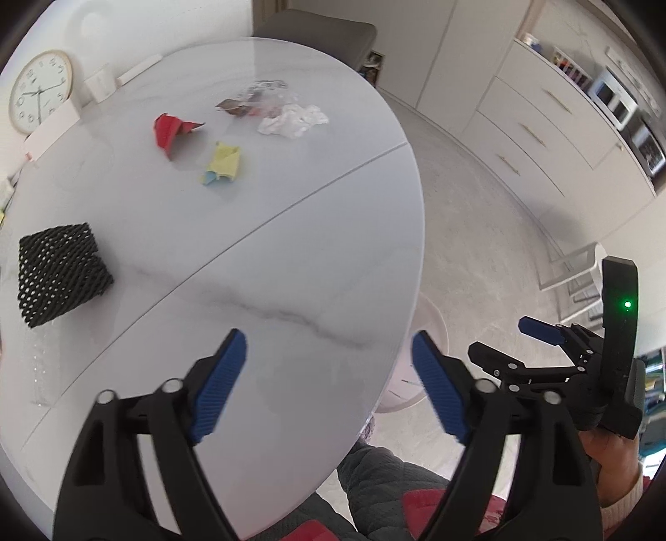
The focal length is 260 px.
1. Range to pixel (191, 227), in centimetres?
24.3 centimeters or so.
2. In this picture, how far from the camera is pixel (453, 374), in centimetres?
About 8.1 centimeters.
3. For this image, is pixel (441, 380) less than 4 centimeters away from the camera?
nope
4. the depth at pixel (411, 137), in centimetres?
Roughly 141.8 centimeters.
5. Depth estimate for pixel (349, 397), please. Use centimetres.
About 19.9 centimeters from the camera.
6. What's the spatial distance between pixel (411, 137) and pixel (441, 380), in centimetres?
Just about 167.5 centimeters.
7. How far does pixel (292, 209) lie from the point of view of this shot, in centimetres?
Roughly 26.1 centimeters.
